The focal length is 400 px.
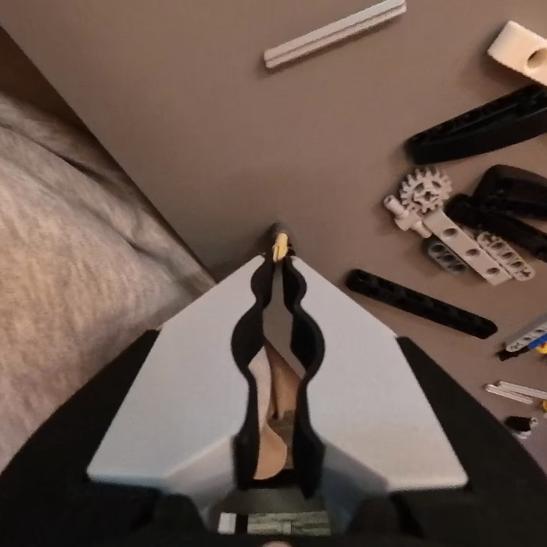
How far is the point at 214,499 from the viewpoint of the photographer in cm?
7.2

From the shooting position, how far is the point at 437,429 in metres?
0.07

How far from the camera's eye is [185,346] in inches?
3.55

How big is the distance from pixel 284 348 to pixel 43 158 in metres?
0.15

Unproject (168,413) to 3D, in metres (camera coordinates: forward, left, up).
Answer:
(0.074, 0.020, -0.026)

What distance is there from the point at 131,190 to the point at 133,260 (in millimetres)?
35

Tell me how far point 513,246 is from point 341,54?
0.11 metres

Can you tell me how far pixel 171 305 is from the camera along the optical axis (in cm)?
17.3

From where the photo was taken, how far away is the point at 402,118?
0.13 meters

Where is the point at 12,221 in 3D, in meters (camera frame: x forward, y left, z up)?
(0.131, 0.084, 0.016)

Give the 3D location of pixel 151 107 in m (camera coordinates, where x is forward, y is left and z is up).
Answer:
(0.133, 0.040, 0.054)

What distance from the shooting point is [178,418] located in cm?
7.3

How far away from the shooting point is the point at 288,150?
0.466 feet

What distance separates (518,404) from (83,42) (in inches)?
12.30

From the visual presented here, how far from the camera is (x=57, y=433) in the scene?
70mm

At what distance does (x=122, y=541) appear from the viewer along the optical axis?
0.169 feet

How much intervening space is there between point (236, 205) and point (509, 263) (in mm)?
119
